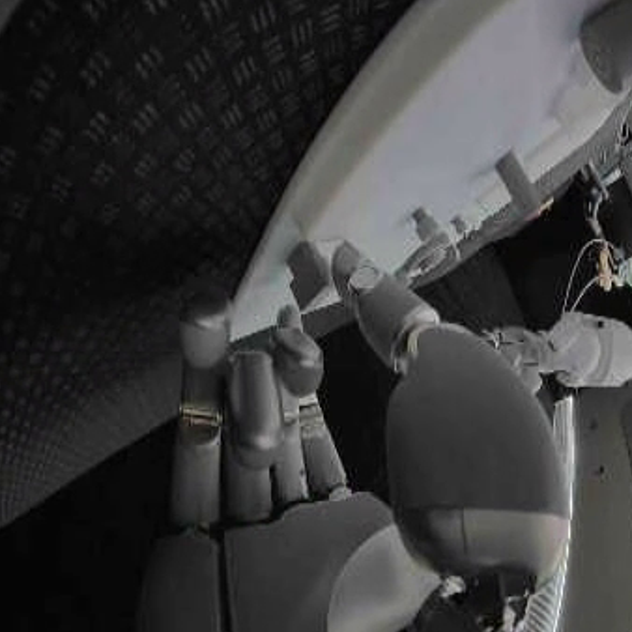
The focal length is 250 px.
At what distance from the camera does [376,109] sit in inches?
2.66

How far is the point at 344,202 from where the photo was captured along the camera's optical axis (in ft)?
0.303

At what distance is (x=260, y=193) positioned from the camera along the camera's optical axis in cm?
9.5

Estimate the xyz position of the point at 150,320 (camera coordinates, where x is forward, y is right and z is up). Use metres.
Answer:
(0.112, -0.083, 0.000)

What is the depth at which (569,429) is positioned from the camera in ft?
5.659

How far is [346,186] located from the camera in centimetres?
8.4

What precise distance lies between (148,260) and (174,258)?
1.1 centimetres

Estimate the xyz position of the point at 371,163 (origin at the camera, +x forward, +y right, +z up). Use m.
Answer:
(0.079, 0.017, 0.042)

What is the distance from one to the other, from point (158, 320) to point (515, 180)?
0.214m

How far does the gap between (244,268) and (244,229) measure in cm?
2.6

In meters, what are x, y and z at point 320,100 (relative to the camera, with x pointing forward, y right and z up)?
(0.072, 0.000, 0.056)

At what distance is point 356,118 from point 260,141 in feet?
0.101

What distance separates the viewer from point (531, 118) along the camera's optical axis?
0.305 ft

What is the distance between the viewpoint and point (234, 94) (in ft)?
0.189

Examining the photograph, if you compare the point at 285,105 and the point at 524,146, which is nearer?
the point at 285,105

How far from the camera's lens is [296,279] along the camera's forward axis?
0.129 m

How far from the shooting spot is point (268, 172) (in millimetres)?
88

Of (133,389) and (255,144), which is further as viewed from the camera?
(133,389)

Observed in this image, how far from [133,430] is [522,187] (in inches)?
14.47

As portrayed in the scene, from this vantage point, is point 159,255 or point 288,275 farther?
point 288,275

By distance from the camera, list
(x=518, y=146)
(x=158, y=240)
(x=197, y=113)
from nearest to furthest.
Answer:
(x=197, y=113)
(x=158, y=240)
(x=518, y=146)

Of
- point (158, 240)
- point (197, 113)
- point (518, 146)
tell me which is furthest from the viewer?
point (518, 146)

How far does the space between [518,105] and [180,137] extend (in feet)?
0.449
